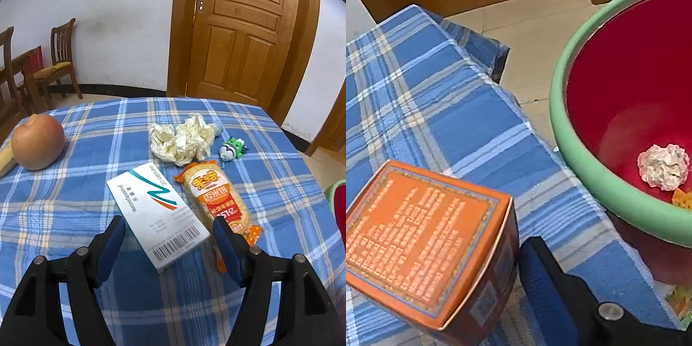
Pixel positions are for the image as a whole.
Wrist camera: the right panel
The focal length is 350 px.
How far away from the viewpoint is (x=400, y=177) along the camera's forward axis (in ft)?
0.350

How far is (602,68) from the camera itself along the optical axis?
32.0cm

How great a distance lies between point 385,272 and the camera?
0.289 feet

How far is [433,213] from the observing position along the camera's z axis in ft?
0.322

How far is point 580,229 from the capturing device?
167 millimetres

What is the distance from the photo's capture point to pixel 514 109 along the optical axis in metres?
0.231

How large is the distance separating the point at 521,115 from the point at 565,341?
0.168 meters

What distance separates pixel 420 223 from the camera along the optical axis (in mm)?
96

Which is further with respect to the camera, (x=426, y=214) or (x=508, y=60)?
(x=508, y=60)

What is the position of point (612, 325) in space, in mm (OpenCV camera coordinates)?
(24, 36, 76)

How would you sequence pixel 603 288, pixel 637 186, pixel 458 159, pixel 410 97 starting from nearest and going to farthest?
pixel 603 288 < pixel 458 159 < pixel 410 97 < pixel 637 186

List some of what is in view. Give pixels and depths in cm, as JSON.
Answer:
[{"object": "crumpled tissue", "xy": [662, 164], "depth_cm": 42.4}, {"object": "orange carton", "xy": [424, 238], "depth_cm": 9.4}]

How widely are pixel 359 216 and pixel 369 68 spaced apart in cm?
28.7

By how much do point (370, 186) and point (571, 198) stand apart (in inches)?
4.16

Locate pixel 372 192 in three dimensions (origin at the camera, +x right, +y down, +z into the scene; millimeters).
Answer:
(-46, 7, 104)

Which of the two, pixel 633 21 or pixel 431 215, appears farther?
pixel 633 21

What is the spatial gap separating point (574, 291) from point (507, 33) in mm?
1353

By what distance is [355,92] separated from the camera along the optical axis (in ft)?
1.019
